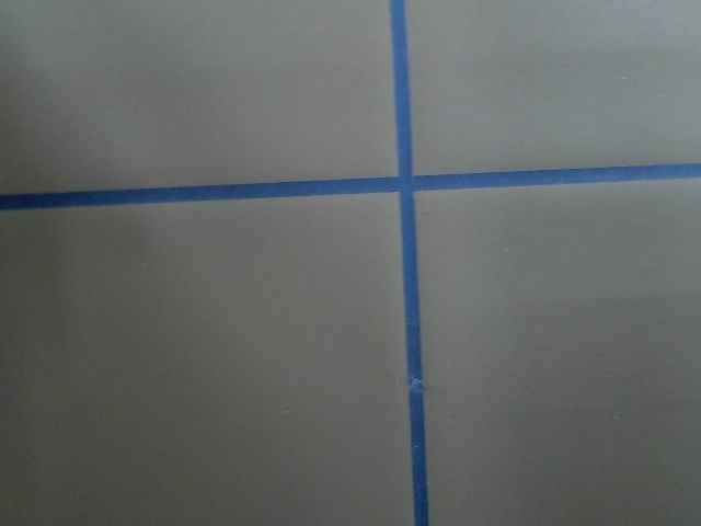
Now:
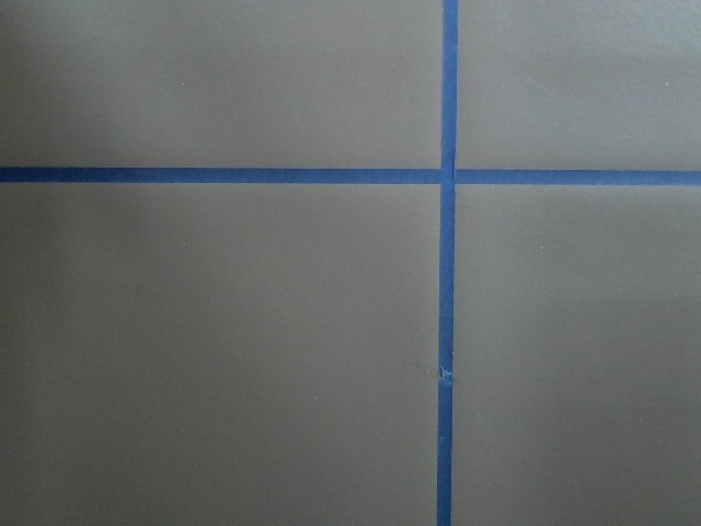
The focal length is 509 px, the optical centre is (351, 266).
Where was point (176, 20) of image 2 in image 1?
[124, 42]
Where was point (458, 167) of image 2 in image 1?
[415, 173]
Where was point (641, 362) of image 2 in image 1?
[612, 360]
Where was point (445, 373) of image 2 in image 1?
[415, 381]
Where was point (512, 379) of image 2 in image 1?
[482, 384]
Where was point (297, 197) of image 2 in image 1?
[255, 213]
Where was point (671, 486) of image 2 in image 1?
[651, 483]
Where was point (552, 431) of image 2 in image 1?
[526, 434]
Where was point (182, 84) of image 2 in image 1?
[133, 106]
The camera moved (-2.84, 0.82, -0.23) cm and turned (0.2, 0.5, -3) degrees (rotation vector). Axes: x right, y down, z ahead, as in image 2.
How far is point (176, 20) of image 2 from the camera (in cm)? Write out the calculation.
Same point in image 1: (124, 42)
Lens distortion: small
Corrected for the turn = (124, 42) rotated by (-0.2, -0.5, 3) degrees = (131, 32)
Parallax in x = 131 - 176 = -45 px
Pixels from centre = 131 - 351 = -220 px
Depth = (focal length × move right - pixels from centre × move ahead) / parallax = (509 × (-2.84) - (-220) × (-0.23)) / (-45) = (-1445.56 - 50.6) / (-45) = -1496.16 / (-45) = 33.2 cm
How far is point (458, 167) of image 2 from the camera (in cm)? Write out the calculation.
Same point in image 1: (415, 173)
Lens distortion: small
Corrected for the turn = (415, 173) rotated by (-0.2, -0.5, 3) degrees = (415, 178)
Parallax in x = 415 - 458 = -43 px
Pixels from centre = 415 - 351 = 64 px
Depth = (focal length × move right - pixels from centre × move ahead) / parallax = (509 × (-2.84) - 64 × (-0.23)) / (-43) = (-1445.56 - (-14.72)) / (-43) = -1430.84 / (-43) = 33.3 cm
